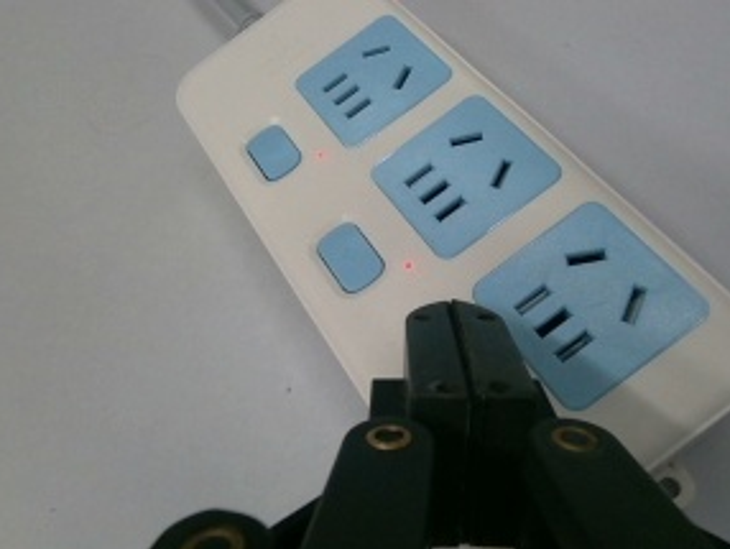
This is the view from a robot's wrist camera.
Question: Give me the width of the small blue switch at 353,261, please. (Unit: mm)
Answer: ~11 millimeters

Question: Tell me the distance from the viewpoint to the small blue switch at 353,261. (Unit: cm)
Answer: ~13.0 centimeters

